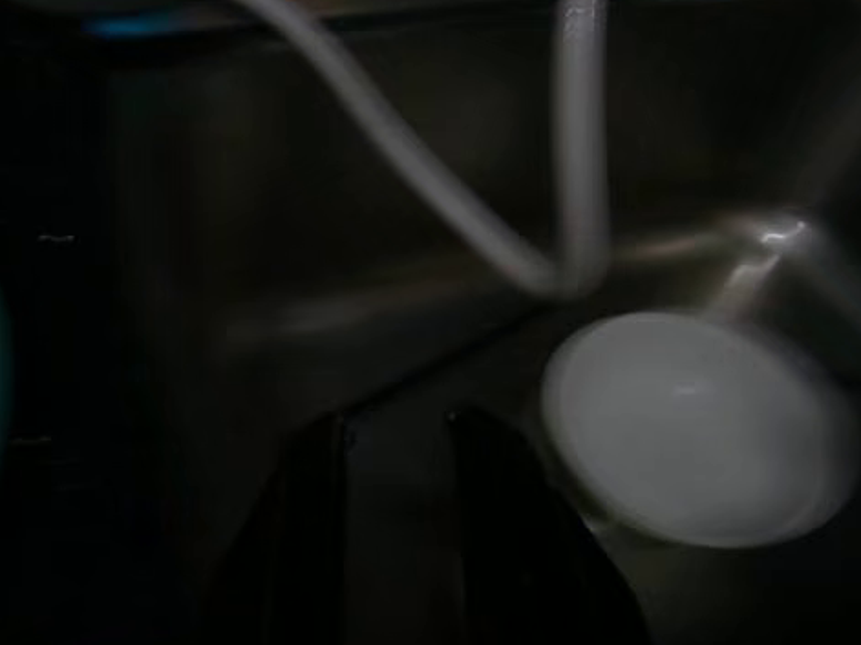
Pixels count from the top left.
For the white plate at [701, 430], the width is 7.6 inches.
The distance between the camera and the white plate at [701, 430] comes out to 17.0 inches.
